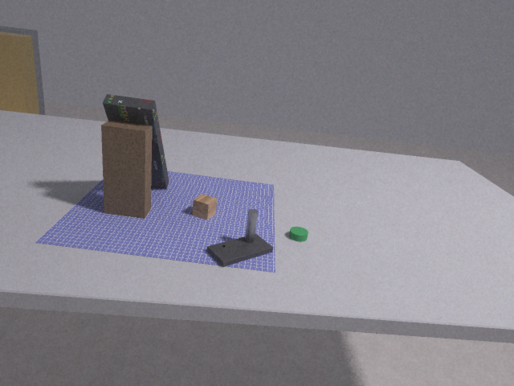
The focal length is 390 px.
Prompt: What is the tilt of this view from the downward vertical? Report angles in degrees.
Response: 66

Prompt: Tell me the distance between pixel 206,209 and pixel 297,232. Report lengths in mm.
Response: 178

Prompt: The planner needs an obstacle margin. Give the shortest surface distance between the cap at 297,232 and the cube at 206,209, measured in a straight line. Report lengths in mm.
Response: 155

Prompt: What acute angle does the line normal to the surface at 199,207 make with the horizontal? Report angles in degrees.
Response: 0

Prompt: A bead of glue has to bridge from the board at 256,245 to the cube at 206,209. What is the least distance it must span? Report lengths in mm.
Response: 95

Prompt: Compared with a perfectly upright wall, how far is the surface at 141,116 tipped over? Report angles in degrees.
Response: 31

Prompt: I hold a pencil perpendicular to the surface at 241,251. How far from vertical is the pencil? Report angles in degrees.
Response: 1

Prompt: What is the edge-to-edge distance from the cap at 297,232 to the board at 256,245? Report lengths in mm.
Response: 62

